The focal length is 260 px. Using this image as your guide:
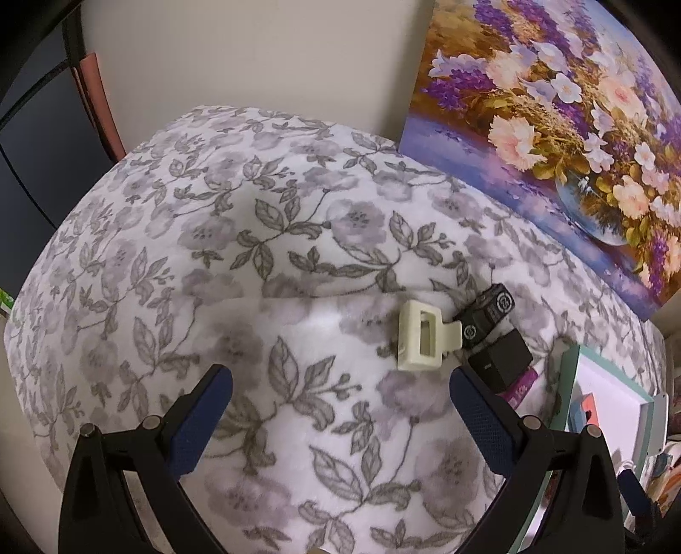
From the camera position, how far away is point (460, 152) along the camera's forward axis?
29.9cm

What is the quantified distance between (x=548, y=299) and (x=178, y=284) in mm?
422

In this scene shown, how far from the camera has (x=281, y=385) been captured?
197mm

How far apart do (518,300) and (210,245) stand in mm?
336

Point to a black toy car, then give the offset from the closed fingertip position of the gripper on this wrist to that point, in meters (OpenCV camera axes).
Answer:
[485,314], offset (0.129, -0.015, 0.074)

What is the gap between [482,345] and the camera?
220 mm

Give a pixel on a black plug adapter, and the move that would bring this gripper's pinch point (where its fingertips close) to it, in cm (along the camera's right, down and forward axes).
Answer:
(502, 362), offset (13.8, 2.4, 5.3)

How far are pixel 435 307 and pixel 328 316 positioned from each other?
92 mm

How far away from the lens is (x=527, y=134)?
8.86 inches

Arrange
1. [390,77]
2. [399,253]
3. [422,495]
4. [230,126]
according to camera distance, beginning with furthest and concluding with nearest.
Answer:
[230,126] → [390,77] → [399,253] → [422,495]

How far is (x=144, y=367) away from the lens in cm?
18.9

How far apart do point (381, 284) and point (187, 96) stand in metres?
0.672

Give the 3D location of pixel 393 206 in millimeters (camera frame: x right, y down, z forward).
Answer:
(63, -101, 291)

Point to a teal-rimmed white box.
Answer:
(568, 384)

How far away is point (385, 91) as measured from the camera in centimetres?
31.5

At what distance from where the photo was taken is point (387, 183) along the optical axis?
0.311m

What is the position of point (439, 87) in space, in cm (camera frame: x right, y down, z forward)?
(13.1, -26.8, 24.4)

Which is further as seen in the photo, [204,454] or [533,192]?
[533,192]

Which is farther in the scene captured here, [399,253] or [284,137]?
[284,137]

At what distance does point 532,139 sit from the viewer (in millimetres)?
225

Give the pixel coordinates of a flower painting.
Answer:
[553, 124]
